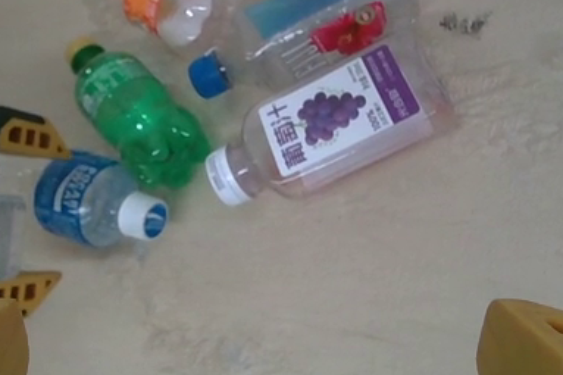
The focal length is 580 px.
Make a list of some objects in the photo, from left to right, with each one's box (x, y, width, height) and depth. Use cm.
- grape juice bottle: [34, 151, 134, 98]; 39.6 cm
- green plastic bottle: [66, 38, 144, 150]; 39.6 cm
- clear bottle white cap: [118, 191, 51, 50]; 39.0 cm
- clear bottle blue cap: [188, 51, 44, 48]; 41.4 cm
- clear bottle white cap: [206, 147, 45, 59]; 37.6 cm
- grape juice bottle: [206, 37, 248, 169]; 34.7 cm

